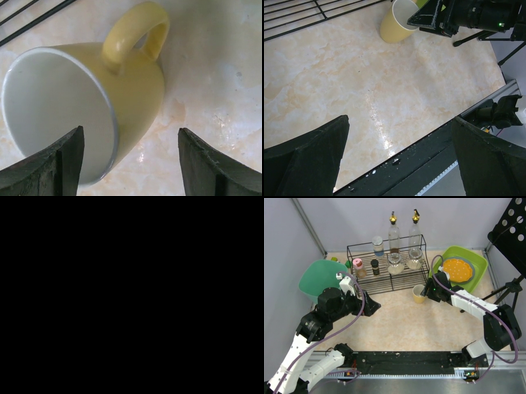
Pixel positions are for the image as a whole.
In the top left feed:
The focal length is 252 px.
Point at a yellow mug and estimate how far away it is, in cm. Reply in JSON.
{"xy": [138, 93], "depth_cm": 14.5}
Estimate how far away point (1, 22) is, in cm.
26.8
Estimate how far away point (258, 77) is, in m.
0.180
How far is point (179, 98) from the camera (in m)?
0.210
